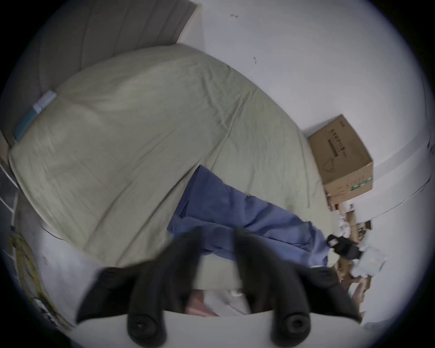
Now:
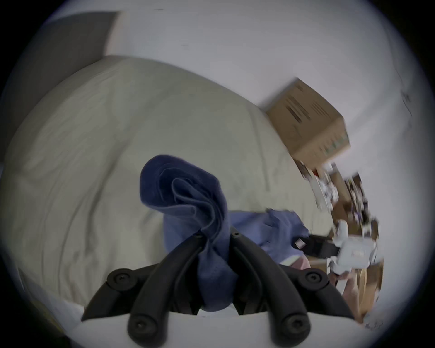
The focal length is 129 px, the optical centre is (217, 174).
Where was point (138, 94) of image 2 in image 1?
[225, 91]
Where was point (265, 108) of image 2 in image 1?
[308, 135]
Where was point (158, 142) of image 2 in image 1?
[249, 140]
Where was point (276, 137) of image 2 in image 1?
[314, 165]
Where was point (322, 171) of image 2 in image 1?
[341, 208]
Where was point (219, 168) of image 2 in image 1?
[284, 177]
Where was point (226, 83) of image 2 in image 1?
[283, 105]
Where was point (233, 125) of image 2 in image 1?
[290, 145]
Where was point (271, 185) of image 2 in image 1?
[310, 203]
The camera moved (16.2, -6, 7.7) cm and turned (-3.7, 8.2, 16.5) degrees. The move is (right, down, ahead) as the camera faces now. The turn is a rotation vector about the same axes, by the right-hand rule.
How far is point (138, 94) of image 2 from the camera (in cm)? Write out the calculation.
In image 1: (225, 91)
Lens distortion: too large to triangulate
Depth ≈ 35.9 cm
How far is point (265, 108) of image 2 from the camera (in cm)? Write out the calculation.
In image 1: (308, 135)
Lens distortion: too large to triangulate
Depth ≈ 110.8 cm
